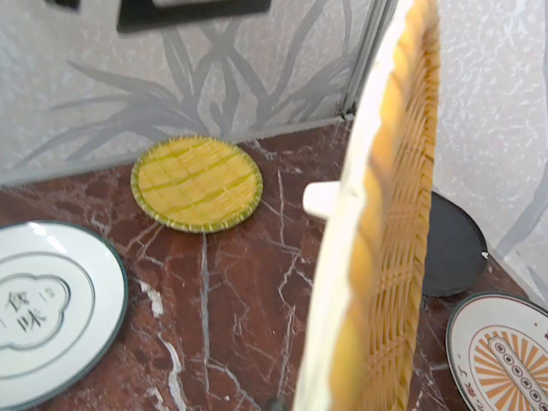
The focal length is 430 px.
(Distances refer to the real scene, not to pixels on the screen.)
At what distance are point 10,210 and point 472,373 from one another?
582mm

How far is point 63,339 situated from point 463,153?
1.991ft

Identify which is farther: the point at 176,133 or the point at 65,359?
the point at 176,133

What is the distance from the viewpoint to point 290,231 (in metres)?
0.604

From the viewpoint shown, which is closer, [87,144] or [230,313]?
[230,313]

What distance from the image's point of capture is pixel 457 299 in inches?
22.50

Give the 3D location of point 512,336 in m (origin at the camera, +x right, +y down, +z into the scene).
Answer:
(0.302, 0.153, 0.539)

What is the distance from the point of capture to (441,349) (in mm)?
518

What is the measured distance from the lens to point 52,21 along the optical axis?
54.3cm

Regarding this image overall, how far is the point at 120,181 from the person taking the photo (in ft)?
2.005

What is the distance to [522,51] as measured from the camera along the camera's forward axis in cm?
56.1

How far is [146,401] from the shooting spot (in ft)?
1.415

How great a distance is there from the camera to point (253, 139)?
0.721 metres

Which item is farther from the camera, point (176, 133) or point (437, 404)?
point (176, 133)

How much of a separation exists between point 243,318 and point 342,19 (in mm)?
517

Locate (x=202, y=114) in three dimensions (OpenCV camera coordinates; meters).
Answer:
(-0.123, -0.150, 0.745)

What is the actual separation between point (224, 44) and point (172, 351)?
1.434ft

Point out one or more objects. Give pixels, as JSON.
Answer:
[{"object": "orange woven plate", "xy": [388, 251]}]
